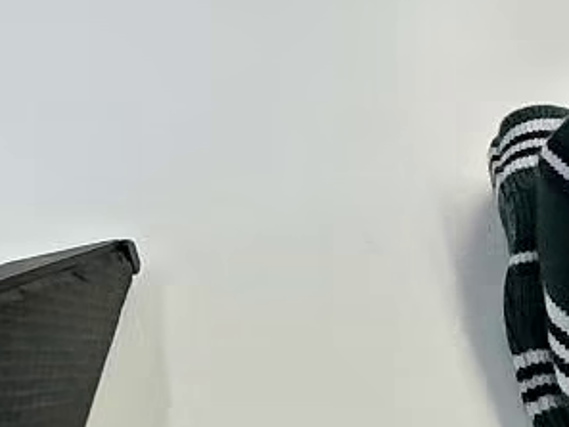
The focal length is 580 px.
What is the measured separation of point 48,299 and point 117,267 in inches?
0.67

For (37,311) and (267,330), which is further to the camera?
(267,330)

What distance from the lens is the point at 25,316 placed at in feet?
0.246

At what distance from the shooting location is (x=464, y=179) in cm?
14.4

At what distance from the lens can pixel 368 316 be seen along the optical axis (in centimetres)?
11.8

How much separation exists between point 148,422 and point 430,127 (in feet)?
0.341

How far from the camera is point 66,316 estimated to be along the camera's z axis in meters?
0.084

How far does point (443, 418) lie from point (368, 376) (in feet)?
0.052

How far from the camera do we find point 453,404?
102 mm

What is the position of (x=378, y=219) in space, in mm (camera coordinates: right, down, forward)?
(23, 1, 138)

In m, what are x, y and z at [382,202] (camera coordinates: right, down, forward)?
(0.024, -0.003, 0.142)

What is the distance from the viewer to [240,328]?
0.389 feet

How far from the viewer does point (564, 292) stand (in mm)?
87

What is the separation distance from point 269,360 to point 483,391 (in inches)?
1.62

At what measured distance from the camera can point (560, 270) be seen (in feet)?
0.288

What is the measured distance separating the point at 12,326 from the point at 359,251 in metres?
0.076

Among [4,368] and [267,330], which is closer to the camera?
[4,368]

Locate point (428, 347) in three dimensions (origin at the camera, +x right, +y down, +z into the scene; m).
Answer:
(0.029, 0.027, 0.112)

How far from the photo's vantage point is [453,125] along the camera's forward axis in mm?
159

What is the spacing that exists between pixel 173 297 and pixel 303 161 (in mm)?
52
